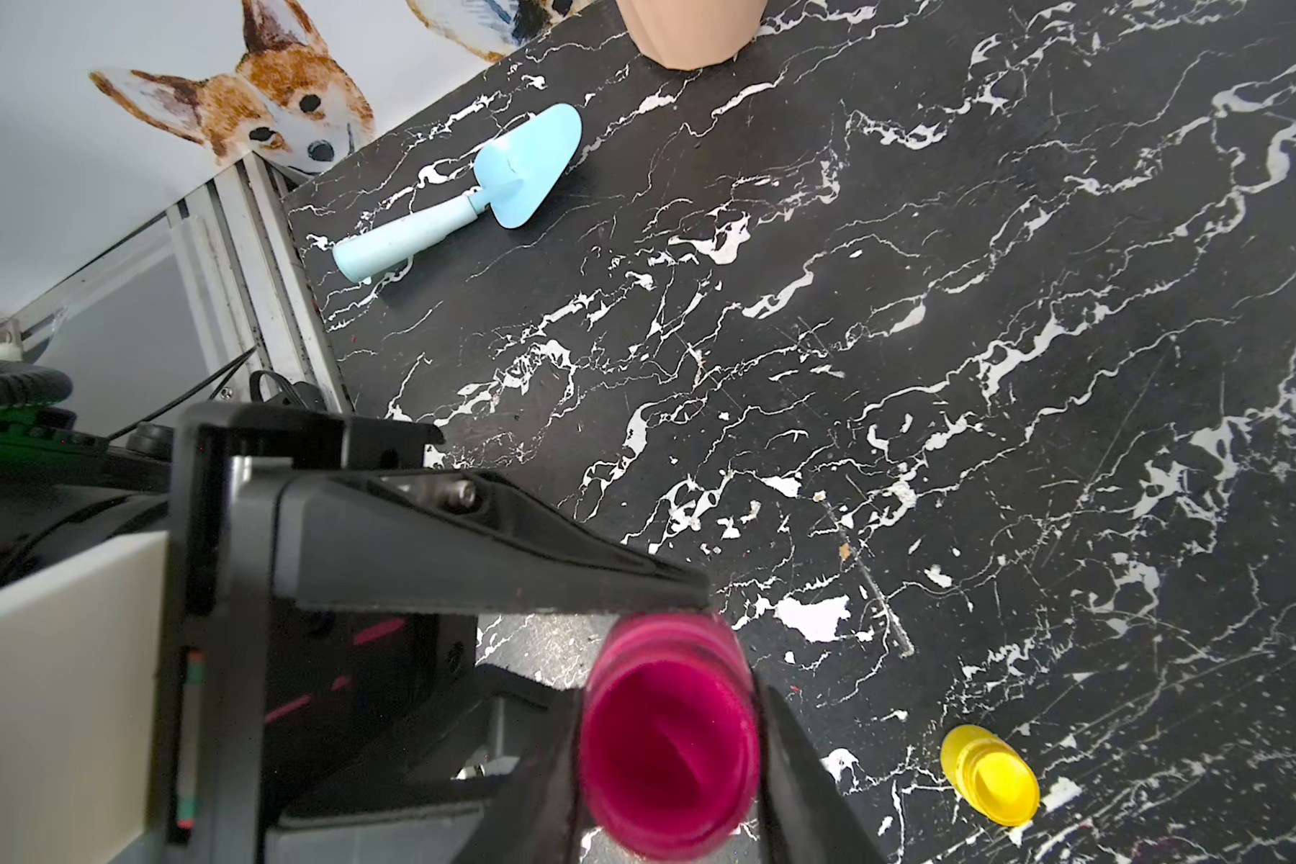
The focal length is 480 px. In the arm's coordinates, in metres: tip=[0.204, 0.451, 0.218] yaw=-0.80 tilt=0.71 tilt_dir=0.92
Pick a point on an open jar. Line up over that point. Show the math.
Open jar: at (665, 748)
Spot straight below the gripper: (674, 713)
Gap right in the image: about -0.001 m
Gap up in the image: about -0.003 m
Image right, in the arm's axes = (cos(yaw), sin(yaw)) = (cos(-0.80), sin(-0.80)) = (0.697, -0.717)
Image up, in the arm's axes = (-sin(yaw), cos(yaw)) = (0.717, 0.697)
Move = gap right * image right + gap up * image up = -0.001 * (0.697, -0.717) + (-0.003) * (0.717, 0.697) = (-0.003, -0.001) m
Goal = tip + move = (0.204, 0.451) + (-0.003, -0.001) = (0.201, 0.450) m
Distance to move = sqrt((-0.003)^2 + (-0.001)^2) = 0.003 m
Lined up before the move (within 0.02 m)? 0.003 < 0.02, so yes
